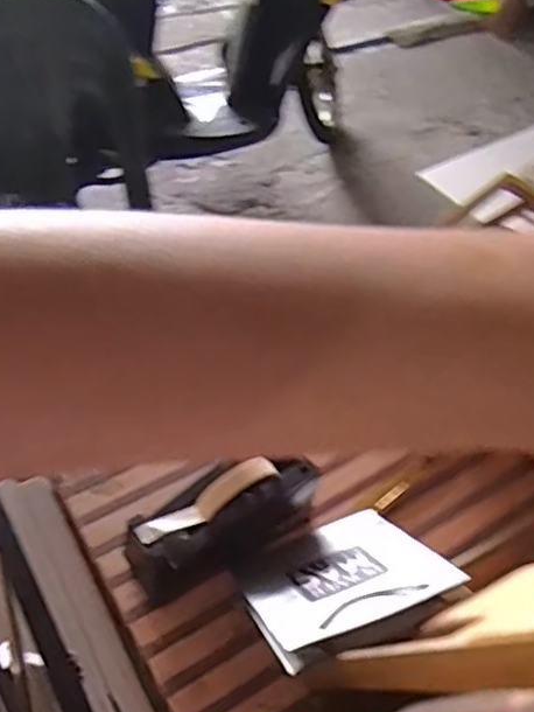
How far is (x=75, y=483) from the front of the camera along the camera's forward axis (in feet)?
2.692

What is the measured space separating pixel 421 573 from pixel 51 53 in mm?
1198

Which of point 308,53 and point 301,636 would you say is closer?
point 301,636

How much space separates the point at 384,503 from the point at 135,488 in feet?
0.947

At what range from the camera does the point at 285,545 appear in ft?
2.528

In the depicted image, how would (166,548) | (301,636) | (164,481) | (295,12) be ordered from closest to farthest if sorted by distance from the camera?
(301,636) → (166,548) → (164,481) → (295,12)

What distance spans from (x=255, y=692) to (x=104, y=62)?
1217 millimetres

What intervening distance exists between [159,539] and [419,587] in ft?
0.819

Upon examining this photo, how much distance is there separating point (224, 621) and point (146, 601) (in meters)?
0.084

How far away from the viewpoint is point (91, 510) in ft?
2.625

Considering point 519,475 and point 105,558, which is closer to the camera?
point 105,558

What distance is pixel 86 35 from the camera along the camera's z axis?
53.29 inches

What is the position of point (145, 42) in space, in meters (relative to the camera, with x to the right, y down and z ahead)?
(-0.333, -0.856, 1.971)

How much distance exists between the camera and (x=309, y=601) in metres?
0.646

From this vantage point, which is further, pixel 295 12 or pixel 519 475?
pixel 295 12

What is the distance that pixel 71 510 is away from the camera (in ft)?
2.638

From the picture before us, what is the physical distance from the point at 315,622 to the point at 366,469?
27.6 cm

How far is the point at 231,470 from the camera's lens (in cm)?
69.2

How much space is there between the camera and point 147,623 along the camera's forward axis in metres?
0.722

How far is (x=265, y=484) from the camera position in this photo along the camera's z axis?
2.352 feet

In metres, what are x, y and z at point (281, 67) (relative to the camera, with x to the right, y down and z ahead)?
(0.047, -0.915, 2.271)

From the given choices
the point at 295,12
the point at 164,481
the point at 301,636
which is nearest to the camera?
the point at 301,636

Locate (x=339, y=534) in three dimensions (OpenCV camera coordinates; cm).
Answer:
(8.0, 19.5, 77.2)
